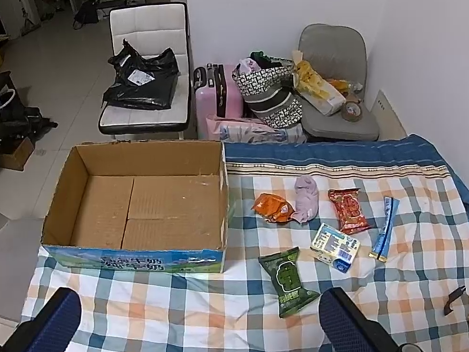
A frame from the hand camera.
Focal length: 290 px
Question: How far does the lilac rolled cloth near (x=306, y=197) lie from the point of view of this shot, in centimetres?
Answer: About 59.2 centimetres from the camera.

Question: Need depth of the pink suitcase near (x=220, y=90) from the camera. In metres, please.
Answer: The camera is 1.244 metres from the pink suitcase near (x=220, y=90).

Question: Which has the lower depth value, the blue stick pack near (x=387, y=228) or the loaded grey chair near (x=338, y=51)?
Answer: The blue stick pack, it seems.

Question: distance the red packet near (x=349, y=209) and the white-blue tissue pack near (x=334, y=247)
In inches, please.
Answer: I'd say 4.6 inches.

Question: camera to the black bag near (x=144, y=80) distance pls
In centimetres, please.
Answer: Roughly 128.6 centimetres.

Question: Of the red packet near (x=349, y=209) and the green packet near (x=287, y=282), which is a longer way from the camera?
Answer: It's the red packet.

